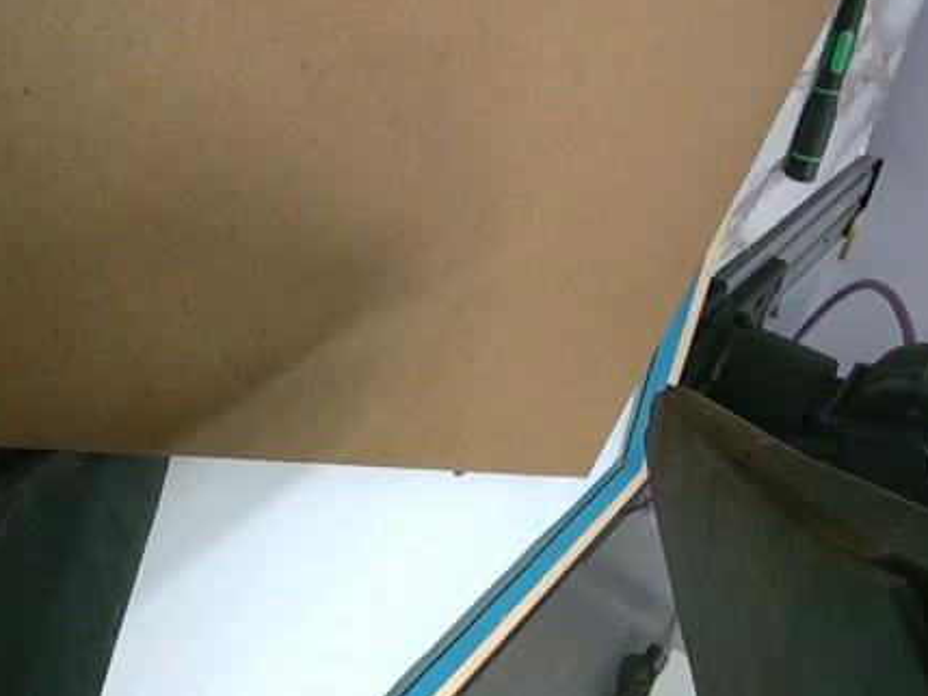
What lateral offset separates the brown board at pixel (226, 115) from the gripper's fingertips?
Left 2.2 cm.

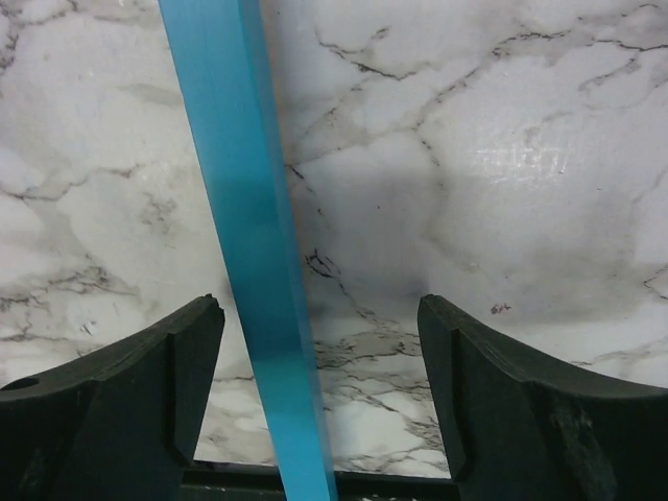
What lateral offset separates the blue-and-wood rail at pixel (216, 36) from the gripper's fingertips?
Left 2.2 cm.

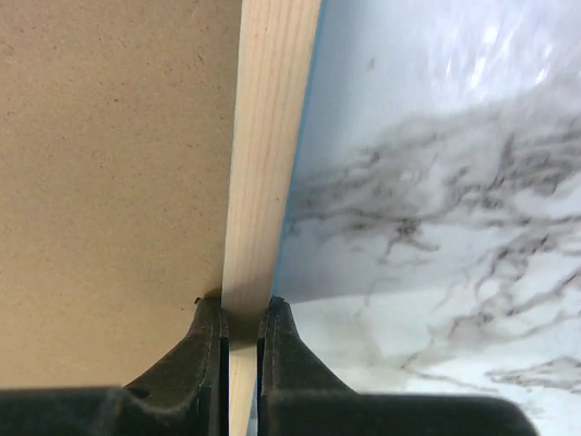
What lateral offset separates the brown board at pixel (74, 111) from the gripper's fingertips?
Left 4.7 cm.

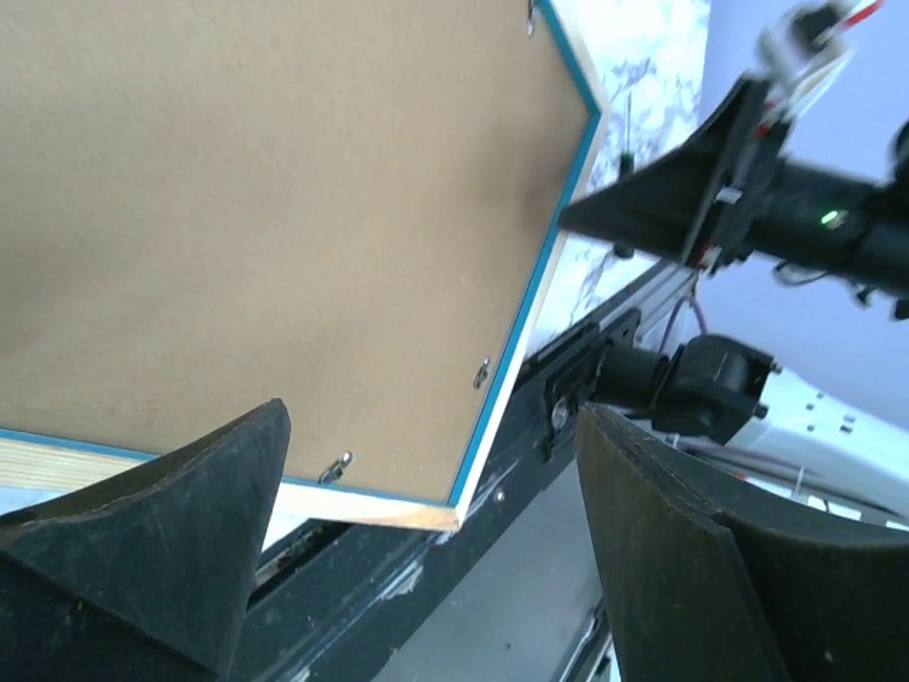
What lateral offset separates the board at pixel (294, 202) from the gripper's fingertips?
Left 6.5 cm.

